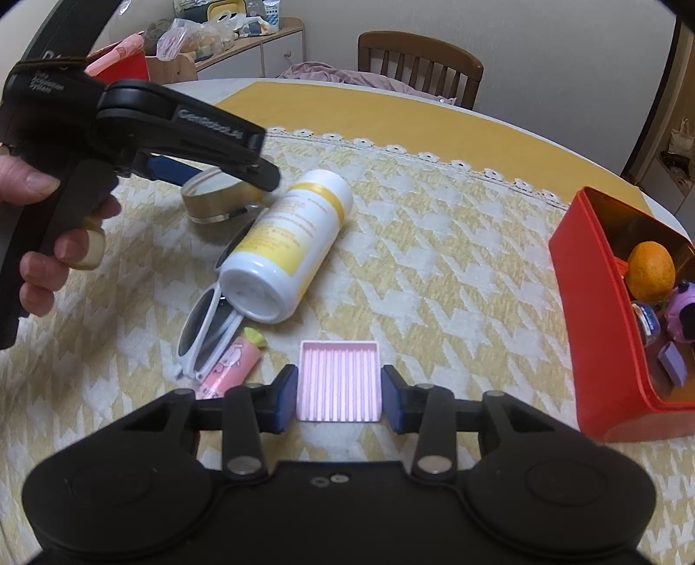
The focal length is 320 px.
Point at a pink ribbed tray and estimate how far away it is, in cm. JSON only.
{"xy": [339, 373], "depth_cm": 15.4}
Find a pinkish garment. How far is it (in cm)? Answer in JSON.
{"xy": [305, 71], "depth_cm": 78.9}
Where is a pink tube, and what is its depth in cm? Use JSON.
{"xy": [237, 361], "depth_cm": 16.4}
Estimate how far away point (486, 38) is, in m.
0.700
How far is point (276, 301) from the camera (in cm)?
15.9
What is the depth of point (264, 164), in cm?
18.5
